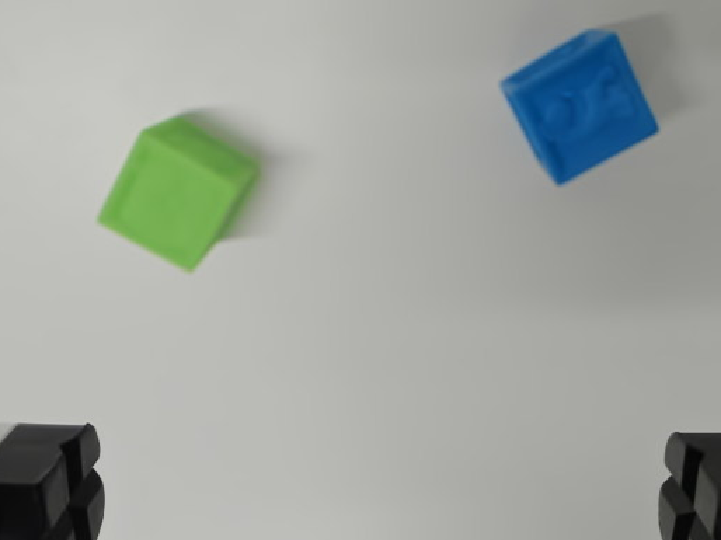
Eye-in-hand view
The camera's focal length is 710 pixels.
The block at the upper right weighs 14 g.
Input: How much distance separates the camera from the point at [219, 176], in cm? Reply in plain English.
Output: The depth at the point at [219, 176] is 36.9 cm.
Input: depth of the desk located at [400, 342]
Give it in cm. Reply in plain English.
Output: Judging by eye, the desk located at [400, 342] is 44.2 cm from the camera.
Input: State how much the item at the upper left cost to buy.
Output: Can't tell from the photo
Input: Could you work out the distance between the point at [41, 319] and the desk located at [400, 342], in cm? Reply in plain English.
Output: distance from the point at [41, 319] to the desk located at [400, 342] is roughly 22.3 cm
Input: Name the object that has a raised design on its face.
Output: A blue toy block
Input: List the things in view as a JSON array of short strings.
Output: ["green block", "blue block", "black gripper fingers", "grey surface"]
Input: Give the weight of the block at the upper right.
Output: 14 g
